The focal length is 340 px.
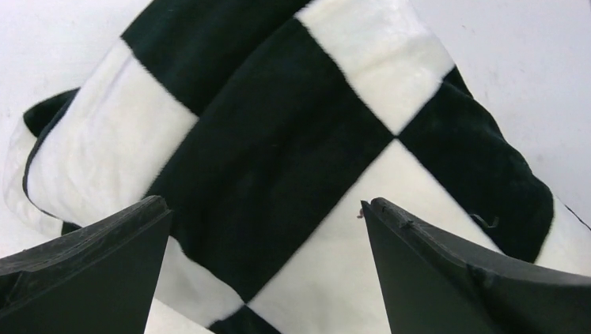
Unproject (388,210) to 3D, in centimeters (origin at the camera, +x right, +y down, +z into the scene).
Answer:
(3.4, 1.6, 12.6)

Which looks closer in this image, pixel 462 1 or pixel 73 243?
pixel 73 243

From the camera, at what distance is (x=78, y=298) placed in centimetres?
8.1

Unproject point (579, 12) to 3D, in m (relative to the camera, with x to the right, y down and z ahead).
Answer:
(0.482, -0.264, 0.598)

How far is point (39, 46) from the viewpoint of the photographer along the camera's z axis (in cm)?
35.2

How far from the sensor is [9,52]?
0.34 meters

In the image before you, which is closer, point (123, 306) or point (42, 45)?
point (123, 306)

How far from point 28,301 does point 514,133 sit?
611mm

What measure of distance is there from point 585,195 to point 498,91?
22.3cm

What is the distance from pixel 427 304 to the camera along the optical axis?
0.297 ft

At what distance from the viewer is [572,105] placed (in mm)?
573

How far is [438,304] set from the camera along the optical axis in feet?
0.28

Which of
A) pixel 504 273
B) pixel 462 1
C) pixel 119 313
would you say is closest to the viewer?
pixel 504 273

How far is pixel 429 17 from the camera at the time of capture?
0.51 m

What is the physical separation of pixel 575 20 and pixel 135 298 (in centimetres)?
77.1

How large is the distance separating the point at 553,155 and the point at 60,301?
2.171 feet

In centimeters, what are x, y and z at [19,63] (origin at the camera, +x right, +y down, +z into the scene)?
(-29.3, -11.0, 34.5)

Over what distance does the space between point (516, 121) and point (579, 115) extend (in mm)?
133

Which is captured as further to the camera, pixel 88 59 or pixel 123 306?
pixel 88 59

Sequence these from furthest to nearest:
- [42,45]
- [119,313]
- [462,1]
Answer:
[462,1] > [42,45] > [119,313]

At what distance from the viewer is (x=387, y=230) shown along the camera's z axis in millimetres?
123

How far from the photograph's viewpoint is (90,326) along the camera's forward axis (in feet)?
0.28

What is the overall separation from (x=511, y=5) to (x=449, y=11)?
12.2cm
